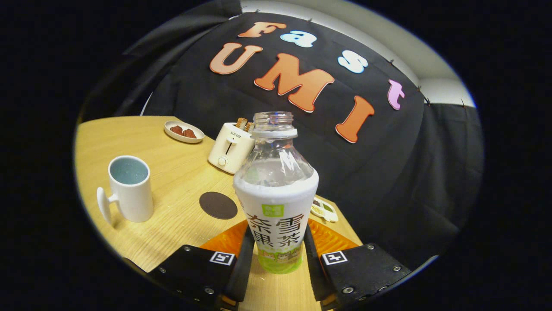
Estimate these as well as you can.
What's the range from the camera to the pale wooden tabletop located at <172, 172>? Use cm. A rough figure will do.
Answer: 31 cm.
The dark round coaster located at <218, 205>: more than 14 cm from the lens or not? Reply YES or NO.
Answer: YES.
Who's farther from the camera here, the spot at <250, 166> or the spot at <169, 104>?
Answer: The spot at <169, 104>.
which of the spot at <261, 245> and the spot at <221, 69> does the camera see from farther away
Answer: The spot at <221, 69>.
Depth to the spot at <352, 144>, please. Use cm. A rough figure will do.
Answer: 69 cm.
